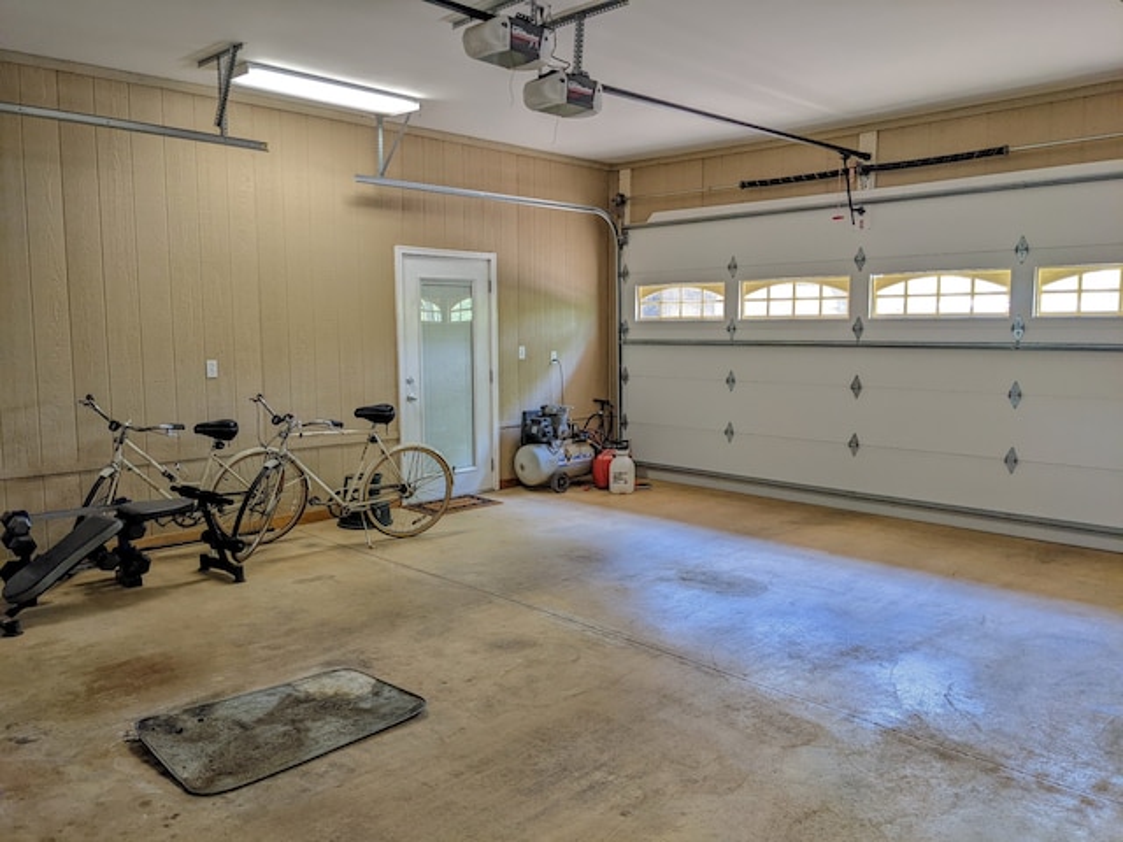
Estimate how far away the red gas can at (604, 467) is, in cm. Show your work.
Edge pixels: (605, 448), (598, 489)
Physical size ≈ 36.5 cm
Apparent size = √((605 − 598)² + (489 − 448)²) = 42 px
Focal length ≈ 850 px
Distance from the camera = focal length × physical size ÷ apparent size = 850 × 36.5 ÷ 42 = 738.7 cm
